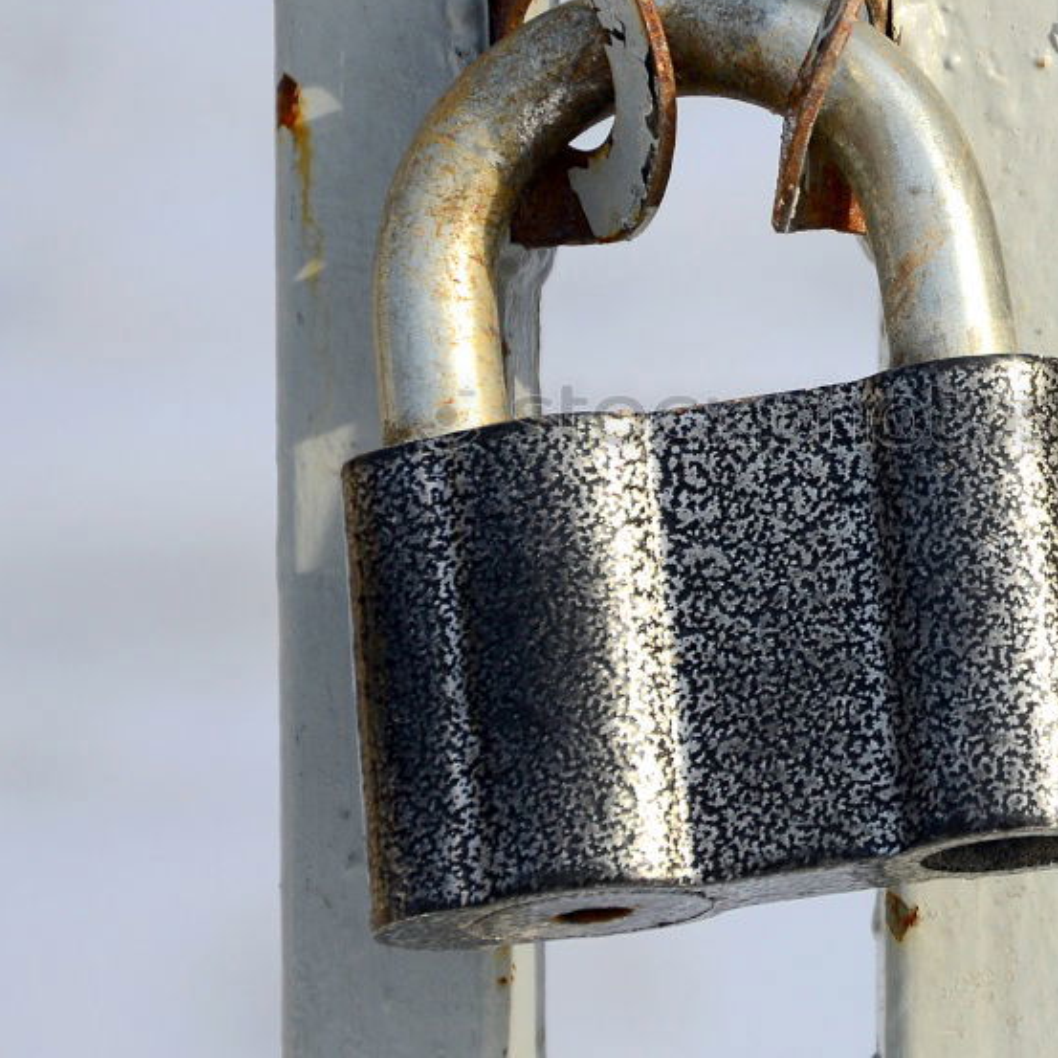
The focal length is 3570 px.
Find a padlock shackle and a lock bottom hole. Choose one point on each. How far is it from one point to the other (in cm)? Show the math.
Padlock shackle: pixel (574, 96), depth ≈ 36.2 cm
Lock bottom hole: pixel (1009, 854), depth ≈ 35.7 cm
Gap in the image plane ≈ 8.8 cm
Depth gap = 36.2 − 35.7 = 0.5 cm
Distance = √(gap in the image plane² + depth gap²) = √(8.8² + 0.5²) = 8.8 cm
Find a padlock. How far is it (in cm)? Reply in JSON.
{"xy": [720, 550], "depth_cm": 35.4}
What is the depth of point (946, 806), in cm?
34.2
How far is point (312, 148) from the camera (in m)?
0.395
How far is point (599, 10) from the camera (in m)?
0.357
